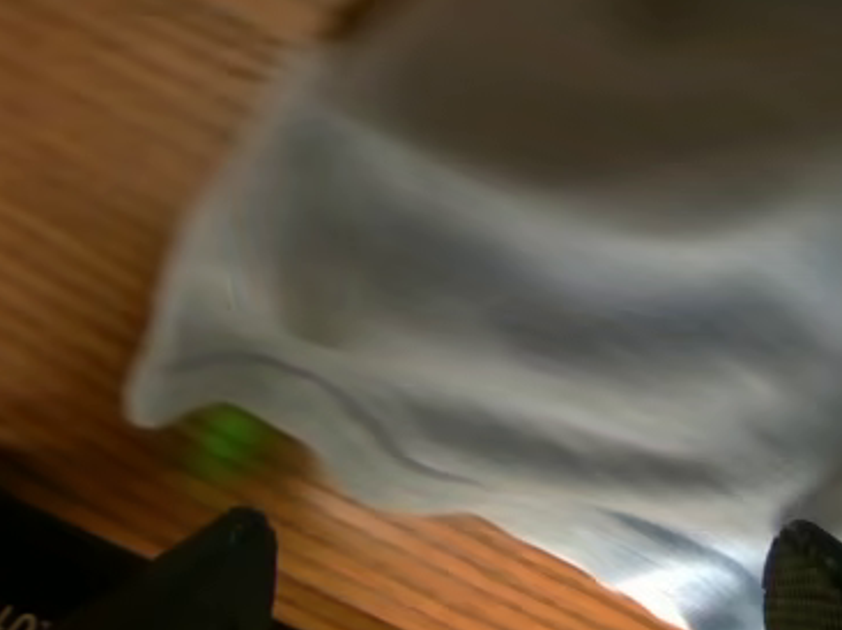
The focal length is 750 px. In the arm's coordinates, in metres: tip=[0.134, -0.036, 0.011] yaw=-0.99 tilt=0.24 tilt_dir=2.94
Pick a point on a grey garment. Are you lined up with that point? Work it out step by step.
Grey garment: pixel (730, 240)
Where the gripper would land: (542, 438)
Error right in the picture ≈ 0.021 m
Error up in the picture ≈ 0.035 m
Picture right, in the arm's axes = (cos(yaw), sin(yaw)) = (cos(-0.99), sin(-0.99)) = (0.549, -0.836)
Picture up, in the arm's axes = (-sin(yaw), cos(yaw)) = (0.836, 0.549)
Move = error right × picture right + error up × picture up = 0.021 × (0.549, -0.836) + 0.035 × (0.836, 0.549) = (0.041, 0.002) m
Target = tip + move = (0.134, -0.036) + (0.041, 0.002) = (0.175, -0.034) m
Length of the move = √(0.041² + 0.002²) = 0.041 m
Lined up (within 0.02 m)? 0.041 ≥ 0.02, so no
